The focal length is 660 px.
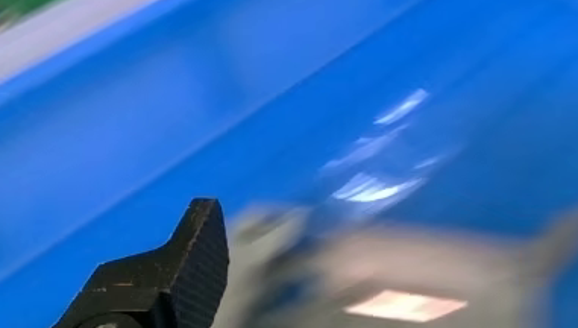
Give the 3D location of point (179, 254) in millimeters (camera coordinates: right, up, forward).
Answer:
(-21, -18, 133)

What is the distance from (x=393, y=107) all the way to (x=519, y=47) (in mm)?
66

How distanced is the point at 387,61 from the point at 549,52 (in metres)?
0.075

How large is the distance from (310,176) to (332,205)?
19 mm

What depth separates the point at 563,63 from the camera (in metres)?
0.280

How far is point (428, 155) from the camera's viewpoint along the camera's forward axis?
26.7cm

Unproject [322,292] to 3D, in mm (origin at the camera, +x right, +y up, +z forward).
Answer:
(13, -46, 237)

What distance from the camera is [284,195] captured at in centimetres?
27.3

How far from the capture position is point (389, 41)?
12.43 inches

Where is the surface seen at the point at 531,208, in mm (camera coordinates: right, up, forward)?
(91, -17, 236)

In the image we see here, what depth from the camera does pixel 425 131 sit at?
276mm

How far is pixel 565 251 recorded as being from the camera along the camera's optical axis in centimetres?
22.1

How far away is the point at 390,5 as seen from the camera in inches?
12.55

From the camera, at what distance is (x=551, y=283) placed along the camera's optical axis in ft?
0.705

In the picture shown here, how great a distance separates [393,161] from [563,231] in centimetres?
7.5

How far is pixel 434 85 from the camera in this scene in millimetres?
288
